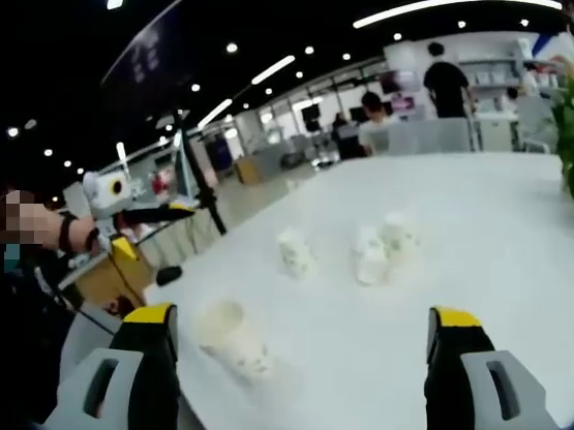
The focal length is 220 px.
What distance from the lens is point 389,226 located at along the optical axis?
1.064 feet

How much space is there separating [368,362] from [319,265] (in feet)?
0.777

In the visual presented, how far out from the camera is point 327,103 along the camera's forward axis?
15.555 ft

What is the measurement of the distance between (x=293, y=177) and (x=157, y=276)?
4370mm

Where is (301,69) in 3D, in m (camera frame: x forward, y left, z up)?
(4.540, -0.304, 3.580)

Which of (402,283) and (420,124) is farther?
(420,124)

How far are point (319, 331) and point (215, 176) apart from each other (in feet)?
17.547

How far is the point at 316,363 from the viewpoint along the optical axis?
0.228 metres

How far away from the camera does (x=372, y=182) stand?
76.5cm

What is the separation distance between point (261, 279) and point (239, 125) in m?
5.118

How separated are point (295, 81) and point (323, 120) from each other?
1244 millimetres

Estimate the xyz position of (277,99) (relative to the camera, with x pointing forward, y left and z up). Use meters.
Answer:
(4.849, 0.261, 2.823)

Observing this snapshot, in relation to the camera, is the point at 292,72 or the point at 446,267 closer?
the point at 446,267

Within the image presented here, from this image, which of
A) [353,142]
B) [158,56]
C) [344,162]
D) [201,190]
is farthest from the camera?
[353,142]

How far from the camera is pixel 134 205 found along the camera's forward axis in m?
0.317

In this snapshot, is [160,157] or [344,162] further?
[160,157]

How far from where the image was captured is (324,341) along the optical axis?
257 mm

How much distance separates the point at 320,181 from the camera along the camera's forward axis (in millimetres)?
1009

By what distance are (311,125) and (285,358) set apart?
5012 millimetres

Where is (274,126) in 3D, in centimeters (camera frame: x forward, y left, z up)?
(499.5, 31.9, 213.3)

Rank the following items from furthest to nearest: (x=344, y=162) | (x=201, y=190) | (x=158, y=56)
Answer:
(x=344, y=162)
(x=201, y=190)
(x=158, y=56)

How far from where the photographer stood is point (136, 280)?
4.487ft

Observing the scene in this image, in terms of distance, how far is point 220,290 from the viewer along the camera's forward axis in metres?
0.449
